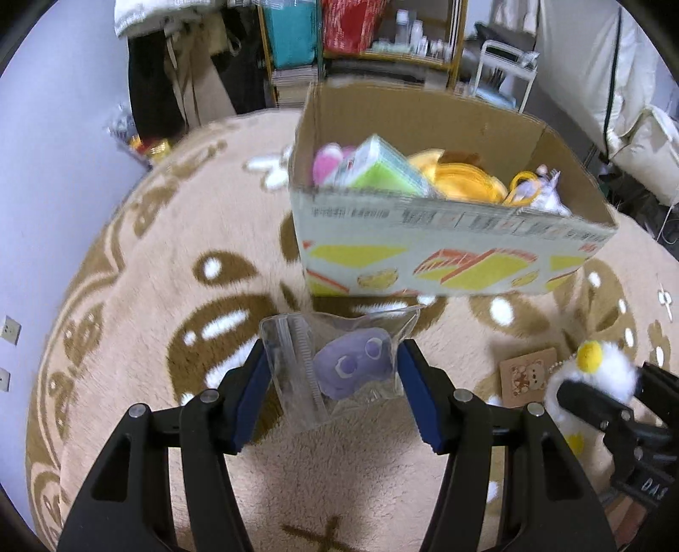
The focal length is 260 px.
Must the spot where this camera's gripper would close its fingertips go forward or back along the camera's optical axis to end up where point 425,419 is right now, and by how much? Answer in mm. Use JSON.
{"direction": "back", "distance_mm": 57}

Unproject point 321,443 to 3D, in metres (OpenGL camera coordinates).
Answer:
(-0.011, -0.127, -0.170)

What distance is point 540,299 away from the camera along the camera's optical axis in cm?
22.1

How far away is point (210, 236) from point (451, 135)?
0.923ft

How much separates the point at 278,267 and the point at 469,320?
0.603ft

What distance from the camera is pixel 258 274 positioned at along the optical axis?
233mm

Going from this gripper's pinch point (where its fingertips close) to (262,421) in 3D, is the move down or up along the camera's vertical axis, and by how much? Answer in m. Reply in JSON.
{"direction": "down", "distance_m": 0.078}

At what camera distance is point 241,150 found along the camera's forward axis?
13.60 inches

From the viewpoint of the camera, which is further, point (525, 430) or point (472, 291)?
point (472, 291)

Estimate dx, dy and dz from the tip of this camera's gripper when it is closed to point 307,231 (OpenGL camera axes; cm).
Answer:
(-1.8, 6.4, -3.4)

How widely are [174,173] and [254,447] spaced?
0.413m

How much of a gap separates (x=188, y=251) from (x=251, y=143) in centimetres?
21.5

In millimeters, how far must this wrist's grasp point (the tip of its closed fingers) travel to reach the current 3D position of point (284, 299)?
105

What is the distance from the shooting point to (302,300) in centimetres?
22.5

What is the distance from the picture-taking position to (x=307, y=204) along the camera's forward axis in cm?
14.5

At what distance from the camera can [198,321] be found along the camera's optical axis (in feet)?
0.698

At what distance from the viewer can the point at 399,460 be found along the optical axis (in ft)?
0.531

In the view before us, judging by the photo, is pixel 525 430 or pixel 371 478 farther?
pixel 371 478

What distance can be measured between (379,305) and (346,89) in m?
0.203

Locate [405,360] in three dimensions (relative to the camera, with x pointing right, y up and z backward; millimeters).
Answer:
(29, -34, -101)

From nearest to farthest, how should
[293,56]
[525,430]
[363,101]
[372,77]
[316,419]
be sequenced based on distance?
[525,430]
[316,419]
[363,101]
[293,56]
[372,77]

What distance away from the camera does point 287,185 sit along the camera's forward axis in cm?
29.0

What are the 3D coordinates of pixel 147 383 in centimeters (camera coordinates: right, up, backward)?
(-17.7, -9.9, -18.4)

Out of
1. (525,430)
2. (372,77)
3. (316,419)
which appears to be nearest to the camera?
(525,430)

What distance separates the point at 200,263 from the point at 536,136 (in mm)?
402

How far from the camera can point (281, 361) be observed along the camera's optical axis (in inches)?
4.55

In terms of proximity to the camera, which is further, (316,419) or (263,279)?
(263,279)
